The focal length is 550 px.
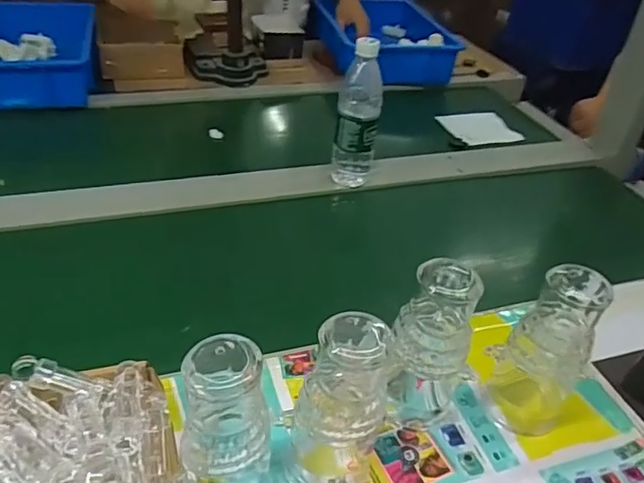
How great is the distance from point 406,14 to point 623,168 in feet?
2.443

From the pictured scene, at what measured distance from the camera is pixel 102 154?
110.0 centimetres

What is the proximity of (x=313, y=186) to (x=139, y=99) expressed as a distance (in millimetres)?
440

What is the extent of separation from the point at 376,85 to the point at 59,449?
614 mm

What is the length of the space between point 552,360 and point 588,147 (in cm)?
75.8

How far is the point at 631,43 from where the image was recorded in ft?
3.292

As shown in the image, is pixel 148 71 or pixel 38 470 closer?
pixel 38 470

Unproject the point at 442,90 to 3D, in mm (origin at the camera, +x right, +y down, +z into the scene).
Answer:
(276, -347, 1275)

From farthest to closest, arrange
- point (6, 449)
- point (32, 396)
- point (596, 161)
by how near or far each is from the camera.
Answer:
point (596, 161) > point (32, 396) > point (6, 449)

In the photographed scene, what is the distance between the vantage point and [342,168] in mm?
864

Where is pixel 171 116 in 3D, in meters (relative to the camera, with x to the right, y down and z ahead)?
(-0.310, -0.257, 1.143)

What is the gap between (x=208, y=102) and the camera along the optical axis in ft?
3.813

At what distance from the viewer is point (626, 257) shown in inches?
40.24

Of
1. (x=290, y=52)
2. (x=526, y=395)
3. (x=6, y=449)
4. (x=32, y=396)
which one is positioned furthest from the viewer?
(x=290, y=52)

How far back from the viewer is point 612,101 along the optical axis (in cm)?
105.5

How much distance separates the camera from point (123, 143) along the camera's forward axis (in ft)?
3.666

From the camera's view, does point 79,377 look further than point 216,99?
No

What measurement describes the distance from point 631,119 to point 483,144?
26.4 centimetres

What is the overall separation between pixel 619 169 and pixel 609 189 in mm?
91

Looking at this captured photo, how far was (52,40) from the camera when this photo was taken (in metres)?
1.251

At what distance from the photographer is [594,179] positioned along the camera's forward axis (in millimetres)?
1035

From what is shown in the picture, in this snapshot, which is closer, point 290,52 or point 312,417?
point 312,417

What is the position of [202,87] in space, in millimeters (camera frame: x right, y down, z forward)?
(-251, -324, 1167)
